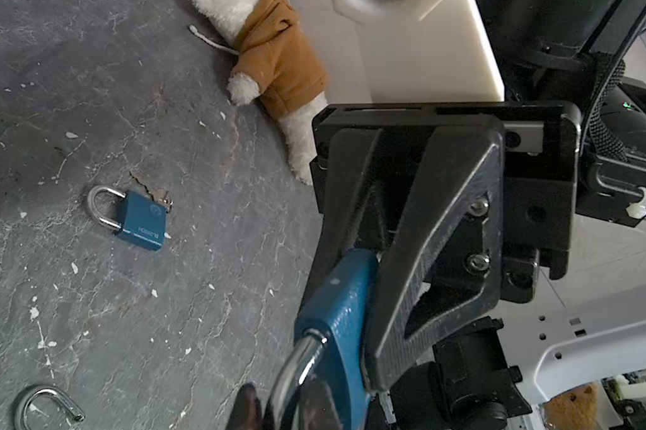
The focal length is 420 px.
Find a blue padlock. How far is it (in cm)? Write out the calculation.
Position in the image: (140, 225)
Edges: (118, 237), (135, 192)
Span in the image = √((135 − 118)² + (237 − 192)²) = 48 px
Actual span ≈ 3.5 cm
Depth = focal length × actual span / span in the image = 420 × 3.5 / 48 = 30.6 cm
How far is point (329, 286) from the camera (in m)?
0.110
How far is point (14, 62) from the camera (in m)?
0.321
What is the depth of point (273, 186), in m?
0.521
